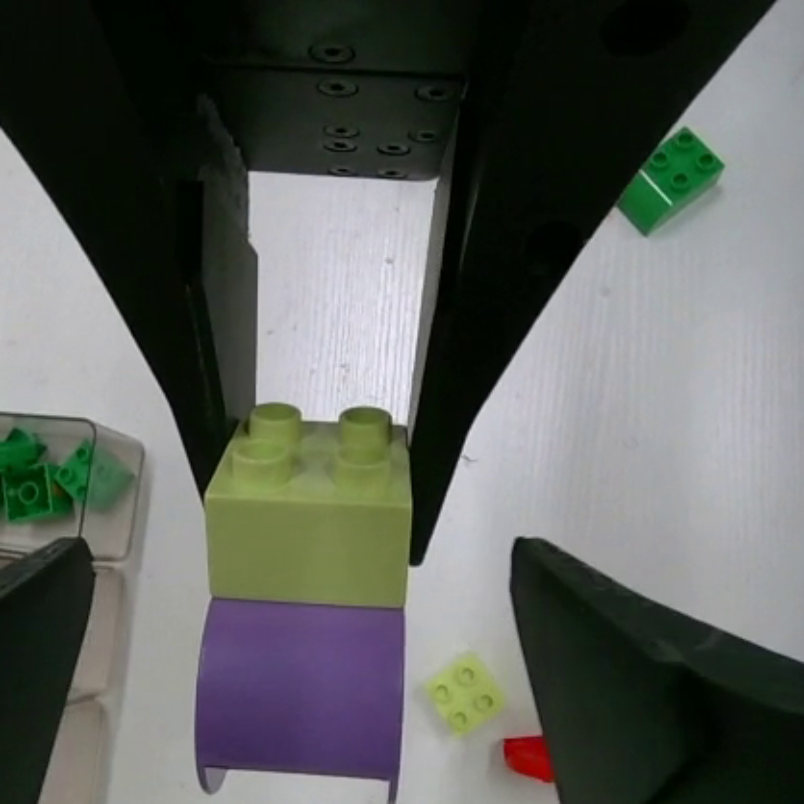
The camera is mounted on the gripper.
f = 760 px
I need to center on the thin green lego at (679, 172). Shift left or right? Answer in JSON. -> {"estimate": "right"}
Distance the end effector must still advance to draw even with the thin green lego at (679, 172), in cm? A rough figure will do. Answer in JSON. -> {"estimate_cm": 29}
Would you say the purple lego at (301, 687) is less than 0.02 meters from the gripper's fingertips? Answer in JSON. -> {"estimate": false}
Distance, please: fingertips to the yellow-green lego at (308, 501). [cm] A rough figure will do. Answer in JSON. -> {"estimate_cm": 4}
